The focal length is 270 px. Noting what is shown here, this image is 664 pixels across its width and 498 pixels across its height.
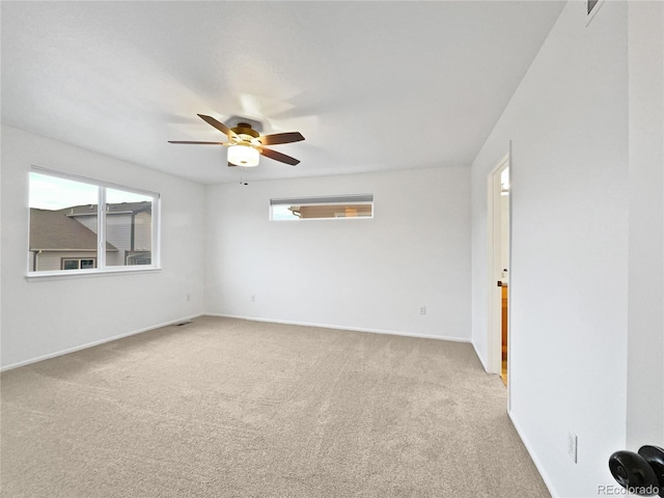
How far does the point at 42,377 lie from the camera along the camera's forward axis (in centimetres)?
261

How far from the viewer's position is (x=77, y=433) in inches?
72.1

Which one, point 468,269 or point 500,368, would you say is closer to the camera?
point 500,368

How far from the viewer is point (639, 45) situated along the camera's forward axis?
458 mm

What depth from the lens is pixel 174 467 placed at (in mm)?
1566

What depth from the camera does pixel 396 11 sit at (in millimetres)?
1349

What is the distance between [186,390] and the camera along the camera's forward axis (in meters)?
2.41

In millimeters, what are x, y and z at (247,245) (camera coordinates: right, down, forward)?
(-1527, -66, 4918)

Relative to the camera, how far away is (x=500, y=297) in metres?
2.80

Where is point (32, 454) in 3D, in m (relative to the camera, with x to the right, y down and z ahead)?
(-1.81, 1.24, 1.64)

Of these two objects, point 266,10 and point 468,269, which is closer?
point 266,10

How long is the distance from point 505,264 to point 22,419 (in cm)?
486

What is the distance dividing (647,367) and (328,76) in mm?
2050

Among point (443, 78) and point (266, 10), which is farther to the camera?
point (443, 78)

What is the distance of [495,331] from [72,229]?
4.99 meters

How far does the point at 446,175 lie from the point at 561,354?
3077mm

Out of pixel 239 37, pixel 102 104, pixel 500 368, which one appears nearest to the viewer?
pixel 239 37

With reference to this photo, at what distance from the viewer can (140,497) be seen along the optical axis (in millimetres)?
1379

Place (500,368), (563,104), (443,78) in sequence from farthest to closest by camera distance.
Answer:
(500,368) → (443,78) → (563,104)

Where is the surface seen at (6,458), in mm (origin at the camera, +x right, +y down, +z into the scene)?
(-1930, 1241, 1616)

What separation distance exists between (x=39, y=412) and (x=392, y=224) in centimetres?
408

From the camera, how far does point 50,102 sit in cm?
224

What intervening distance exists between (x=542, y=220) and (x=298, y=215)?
360 centimetres
